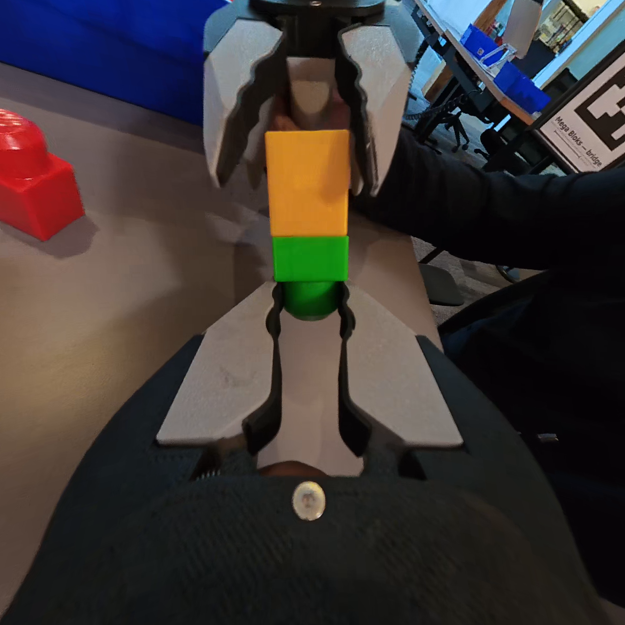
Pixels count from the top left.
### At what distance from the camera does the grey table at (104, 332) appear, in cm? Roughly is fine. Say it as you would aloud.
Sixteen centimetres.

### At what distance from the camera does the red block at (24, 180) appear, in cm? Roughly is fine. Say it as you would aloud.
Fourteen centimetres.

### At what distance from the camera does the yellow-orange block at (308, 183) appear, in cm? Roughly is fine. Say it as you would aloud.
Eleven centimetres.

### At what distance from the camera does the marker sign at (600, 107) appear, in cm? Roughly is fine. Say it as you would aloud.
Sixty-seven centimetres.

### At what distance from the camera does the dark sleeve at (502, 216) appear, in cm? Roughly is fine. Say it as you would aloud.
Thirty-five centimetres.

### At what distance from the camera does the green block at (310, 258) appear, in cm? Roughly is fine. Say it as you would aloud.
Twelve centimetres.

